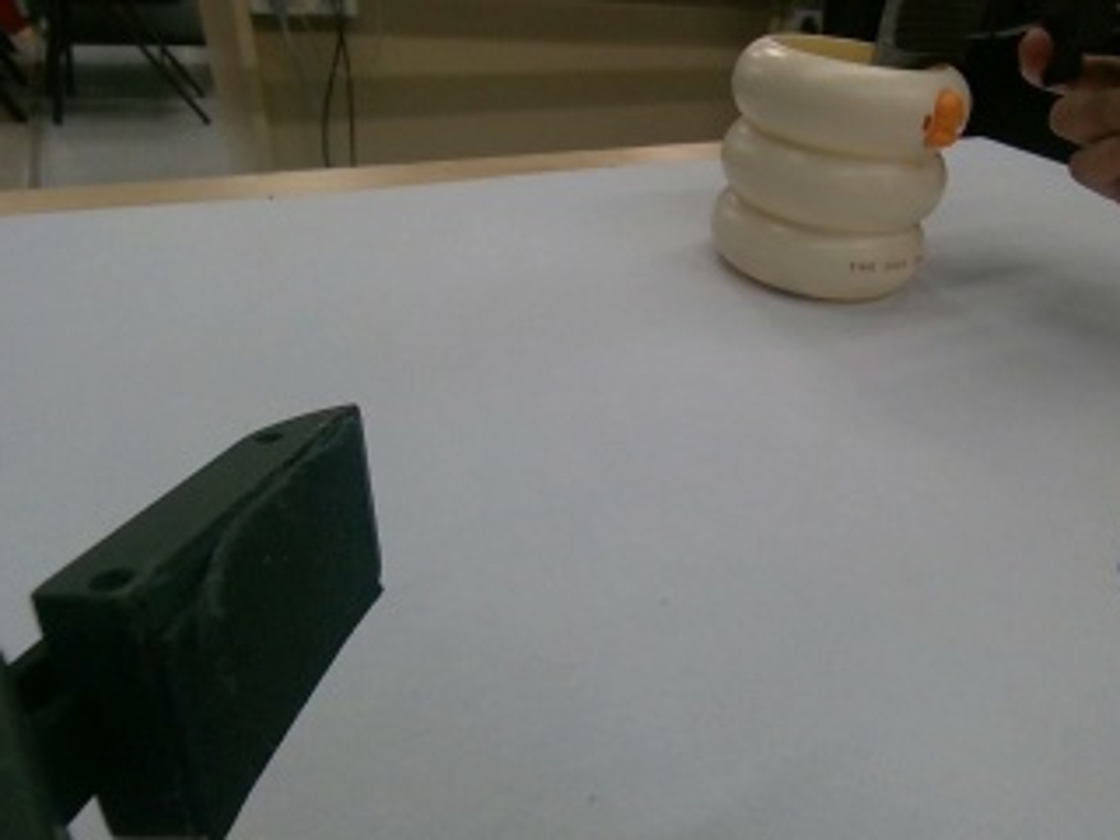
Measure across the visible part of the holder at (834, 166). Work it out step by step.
True span ≈ 9.8 cm
Opposite edges: (725, 136), (939, 202)
Span in pixels = √((939 − 725)² + (202 − 136)²) = 224 px
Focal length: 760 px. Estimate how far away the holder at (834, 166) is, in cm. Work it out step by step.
Depth = focal length × true span ÷ span in pixels = 760 × 9.8 ÷ 224 = 33.3 cm
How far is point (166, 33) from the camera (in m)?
2.75
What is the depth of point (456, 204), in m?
0.40
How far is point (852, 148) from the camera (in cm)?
30.6
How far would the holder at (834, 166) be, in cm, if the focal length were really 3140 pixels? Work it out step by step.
Depth = focal length × true span ÷ span in pixels = 3140 × 9.8 ÷ 224 = 137.4 cm
